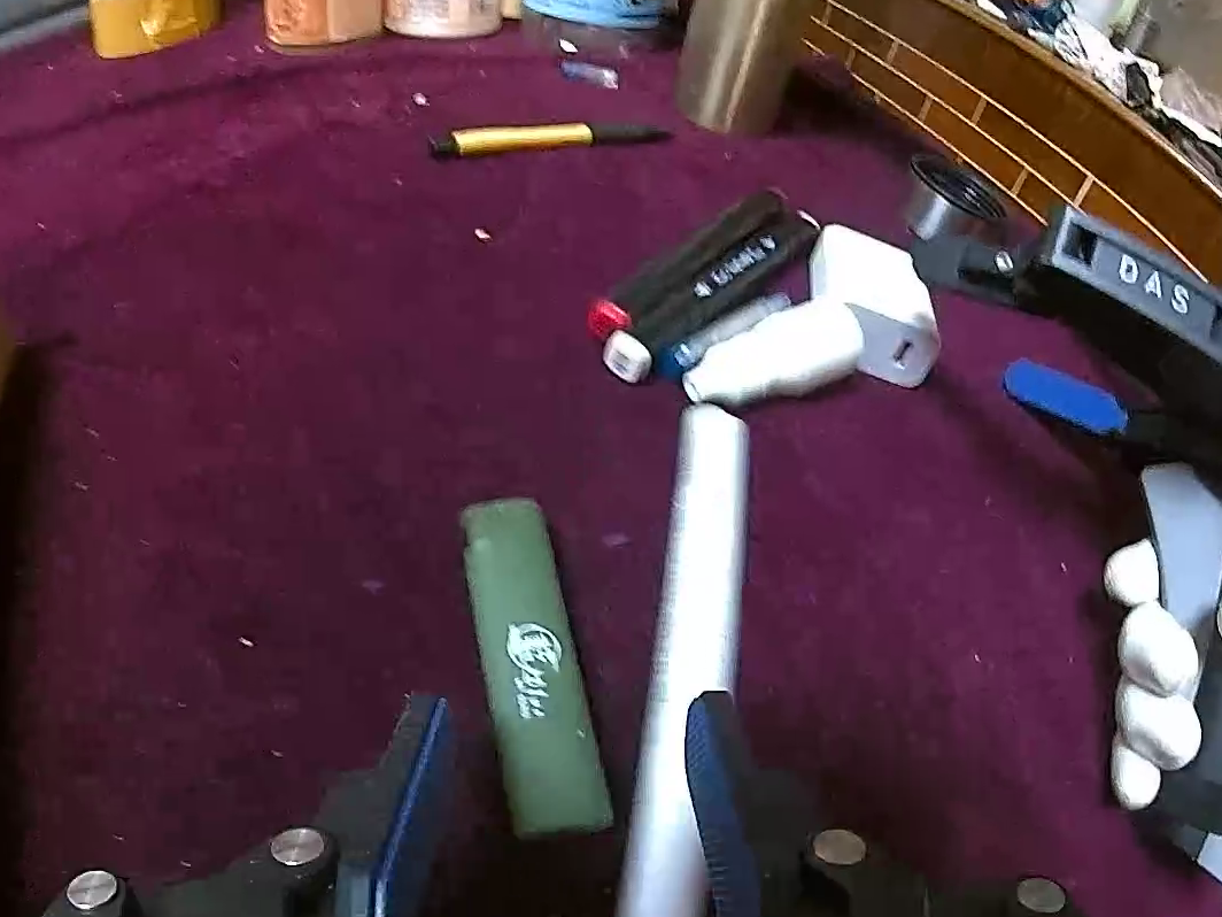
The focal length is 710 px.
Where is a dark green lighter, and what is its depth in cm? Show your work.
Pixel: (536, 667)
Endpoints: (484, 680), (577, 658)
Span in the image = sqrt((577 - 484)^2 + (680 - 658)^2) = 96 px
True span: about 2.0 cm
Distance from the camera = focal length * true span / span in the image = 710 * 2.0 / 96 = 14.8 cm
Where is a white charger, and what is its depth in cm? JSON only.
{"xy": [876, 305], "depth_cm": 21.6}
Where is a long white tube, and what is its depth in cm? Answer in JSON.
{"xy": [700, 585], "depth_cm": 16.4}
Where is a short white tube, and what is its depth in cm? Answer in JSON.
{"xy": [778, 356], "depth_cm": 20.2}
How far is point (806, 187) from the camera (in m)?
0.32
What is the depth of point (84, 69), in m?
0.33
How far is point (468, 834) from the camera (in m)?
0.13
